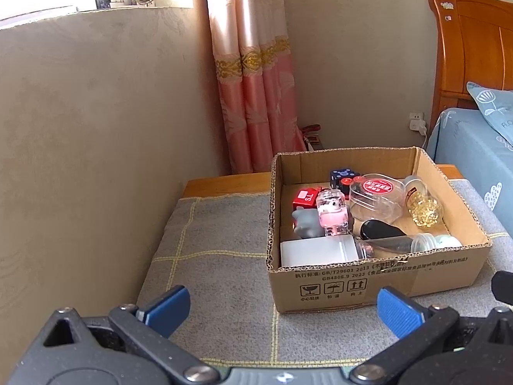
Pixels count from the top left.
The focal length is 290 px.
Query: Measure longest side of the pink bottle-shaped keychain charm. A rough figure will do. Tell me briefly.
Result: Best guess, 52 mm.
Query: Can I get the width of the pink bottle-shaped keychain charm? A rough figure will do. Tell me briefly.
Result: 34 mm wide.
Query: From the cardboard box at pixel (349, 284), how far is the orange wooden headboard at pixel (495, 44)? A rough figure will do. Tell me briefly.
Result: Looks like 1469 mm.
